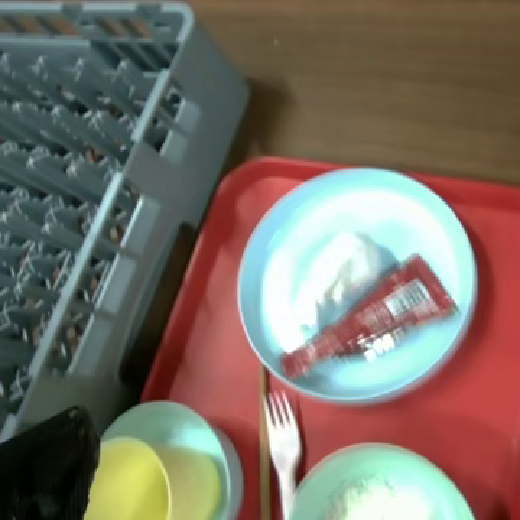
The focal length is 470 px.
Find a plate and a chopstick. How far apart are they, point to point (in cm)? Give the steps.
Plate: pixel (366, 201), depth: about 38.1 cm
Chopstick: pixel (263, 377), depth: about 37.0 cm
Offset in the image plane: about 16.3 cm
Depth offset = 38.1 - 37.0 = 1.1 cm
Distance = sqrt(offset in the image plane^2 + depth offset^2) = sqrt(16.3^2 + 1.1^2) = 16.3 cm
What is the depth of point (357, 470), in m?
0.30
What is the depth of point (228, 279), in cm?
41.1
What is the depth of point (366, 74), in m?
0.44
